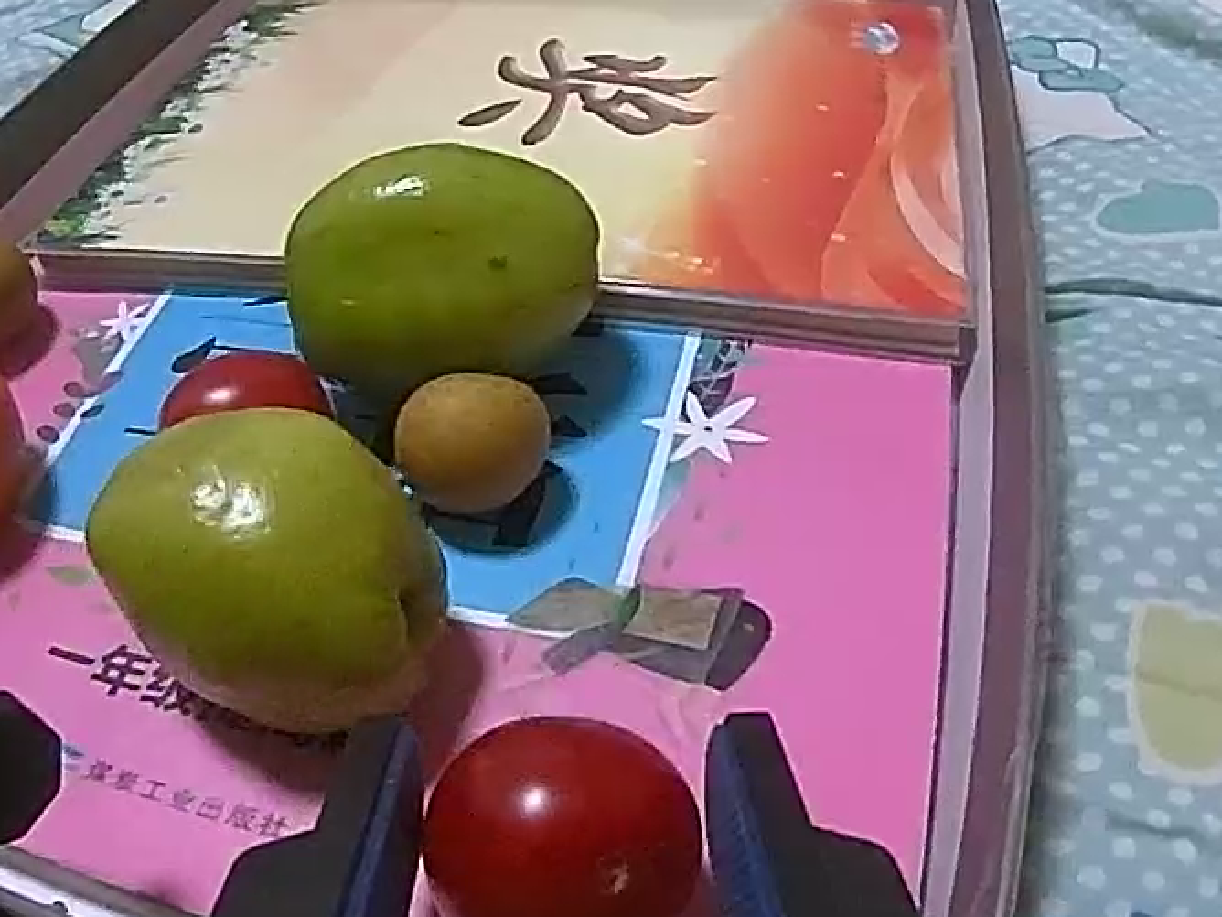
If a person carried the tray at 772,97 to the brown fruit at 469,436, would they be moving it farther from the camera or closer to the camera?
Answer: closer
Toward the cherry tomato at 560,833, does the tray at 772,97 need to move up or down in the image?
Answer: down
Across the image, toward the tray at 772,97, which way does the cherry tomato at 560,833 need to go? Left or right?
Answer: right
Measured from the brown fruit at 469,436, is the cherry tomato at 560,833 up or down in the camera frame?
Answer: down
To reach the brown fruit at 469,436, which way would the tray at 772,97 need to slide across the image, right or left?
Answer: left
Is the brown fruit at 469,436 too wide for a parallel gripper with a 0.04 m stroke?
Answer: no
